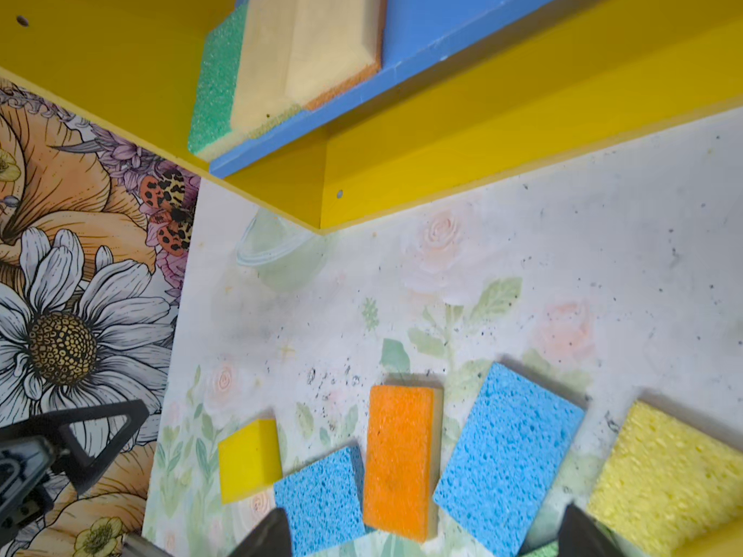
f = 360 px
**If the photo were cut along a vertical line running between the yellow sponge at column 247, row 452 and the blue sponge at column 522, row 425, which piece would hold the yellow sponge at column 247, row 452, the left or right one?**
left

**Which wording, farther from or closer to, turns 'the blue sponge at column 522, row 425 is ___ the lens than the yellow sponge at column 247, row 452' into an incorrect statement?**
farther from

**Camera's view: is rightward or leftward the way to push the yellow sponge at column 247, row 452 so it ends up touching the blue sponge at column 522, row 425?**
rightward

